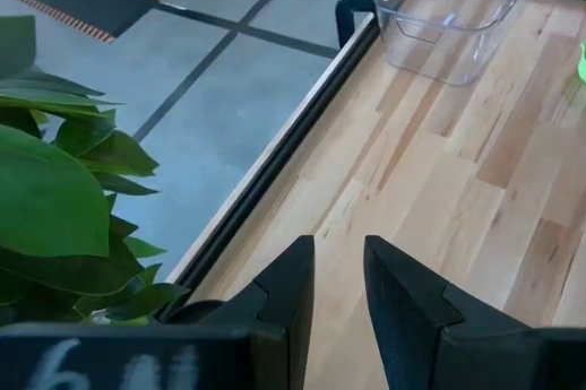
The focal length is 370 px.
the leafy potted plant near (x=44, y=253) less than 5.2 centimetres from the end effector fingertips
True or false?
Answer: False.
